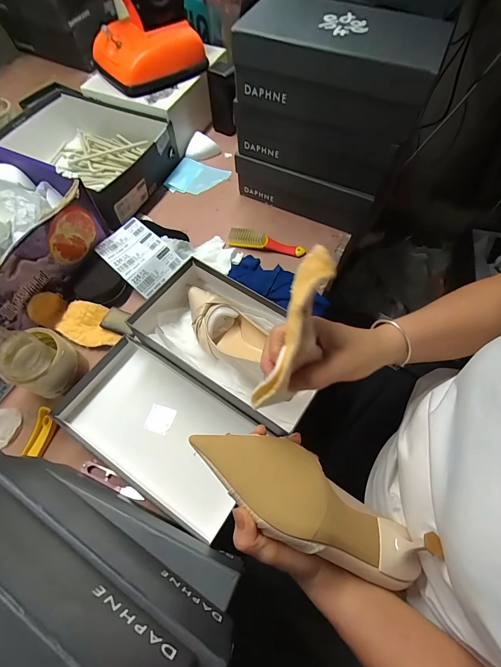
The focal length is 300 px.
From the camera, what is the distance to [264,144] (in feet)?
1.925

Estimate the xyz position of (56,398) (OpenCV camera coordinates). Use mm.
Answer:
(-314, 107, 509)

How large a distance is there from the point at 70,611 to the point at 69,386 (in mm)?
374

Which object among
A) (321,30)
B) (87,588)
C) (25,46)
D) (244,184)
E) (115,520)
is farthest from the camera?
(25,46)

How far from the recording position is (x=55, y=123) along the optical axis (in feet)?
2.513

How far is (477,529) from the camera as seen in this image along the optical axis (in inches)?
7.80

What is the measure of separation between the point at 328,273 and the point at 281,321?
25.2 cm

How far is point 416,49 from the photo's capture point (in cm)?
51.1

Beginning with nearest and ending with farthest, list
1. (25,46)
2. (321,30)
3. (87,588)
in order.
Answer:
(87,588)
(321,30)
(25,46)

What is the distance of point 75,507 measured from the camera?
1.033ft

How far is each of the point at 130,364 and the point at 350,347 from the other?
39.2cm

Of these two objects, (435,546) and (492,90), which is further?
(492,90)

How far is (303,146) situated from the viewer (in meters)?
0.553

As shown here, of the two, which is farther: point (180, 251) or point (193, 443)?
point (180, 251)

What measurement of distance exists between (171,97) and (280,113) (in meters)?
0.323

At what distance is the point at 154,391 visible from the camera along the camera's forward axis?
516 millimetres

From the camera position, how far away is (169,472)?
1.480 ft

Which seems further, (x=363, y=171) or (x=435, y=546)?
(x=363, y=171)

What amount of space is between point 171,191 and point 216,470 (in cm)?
64.5

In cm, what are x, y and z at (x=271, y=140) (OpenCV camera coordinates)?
(4.1, -35.2, 57.4)

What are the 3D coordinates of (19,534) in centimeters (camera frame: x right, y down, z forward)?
(-16.9, 14.8, 22.5)

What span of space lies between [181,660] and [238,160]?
28.59 inches

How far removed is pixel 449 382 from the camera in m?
0.304
